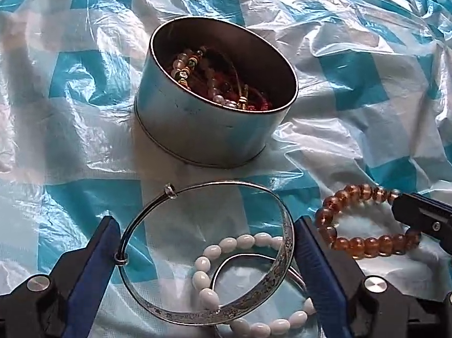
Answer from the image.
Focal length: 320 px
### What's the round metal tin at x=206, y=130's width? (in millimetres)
about 86 millimetres

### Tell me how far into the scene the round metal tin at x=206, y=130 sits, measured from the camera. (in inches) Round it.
about 7 inches

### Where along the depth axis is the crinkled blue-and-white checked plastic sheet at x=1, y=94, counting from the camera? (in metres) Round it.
about 0.18 metres

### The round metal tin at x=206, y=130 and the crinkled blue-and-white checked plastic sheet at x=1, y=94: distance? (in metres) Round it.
about 0.14 metres

